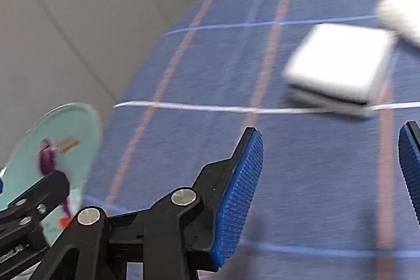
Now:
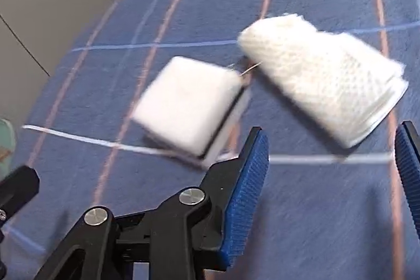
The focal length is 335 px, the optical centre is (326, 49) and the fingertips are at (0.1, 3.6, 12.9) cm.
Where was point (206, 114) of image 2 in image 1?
[373, 66]
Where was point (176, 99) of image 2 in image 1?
[337, 56]
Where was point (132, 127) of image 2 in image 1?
[272, 92]
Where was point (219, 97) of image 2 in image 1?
[382, 52]
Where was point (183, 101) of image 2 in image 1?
[347, 57]
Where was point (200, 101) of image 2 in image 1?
[366, 56]
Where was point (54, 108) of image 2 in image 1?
[162, 84]
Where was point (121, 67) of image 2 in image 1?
[241, 42]
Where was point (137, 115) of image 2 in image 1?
[291, 74]
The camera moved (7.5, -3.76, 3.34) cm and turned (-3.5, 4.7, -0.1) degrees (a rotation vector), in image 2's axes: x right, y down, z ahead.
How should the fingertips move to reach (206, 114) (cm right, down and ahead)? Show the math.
Same point in image 1: (373, 66)
Lens distortion: small
Corrected for the turn = (373, 66) rotated by (3.5, -4.7, 0.1) degrees = (345, 46)
Disparity in x = 345 − 206 = 139 px
Pixels from centre = 345 − 326 = 19 px
Depth = (focal length × move right − pixels from centre × move ahead) / disparity = (335 × 7.5 − 19 × 3.34) / 139 = (2512.5 − 63.46) / 139 = 2449.04 / 139 = 17.6 cm
Right of the camera ≈ -6.7 cm
Down from the camera ≈ 3.6 cm
Offset = (right, down, depth) − fingertips = (-6.7, 3.6, 17.6) − (0.1, 3.6, 12.9) = (-6.8, 0.0, 4.7) cm
Between the fingers? no
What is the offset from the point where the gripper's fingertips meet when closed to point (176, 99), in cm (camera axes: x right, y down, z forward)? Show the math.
Same point in image 1: (337, 56)
Lens distortion: too large to triangulate
Depth ≈ 17.7 cm
Right of the camera ≈ -8.6 cm
Down from the camera ≈ 2.9 cm
Offset = (right, down, depth) − fingertips = (-8.6, 2.9, 17.7) − (0.1, 3.6, 12.9) = (-8.7, -0.7, 4.8) cm
Between the fingers? no
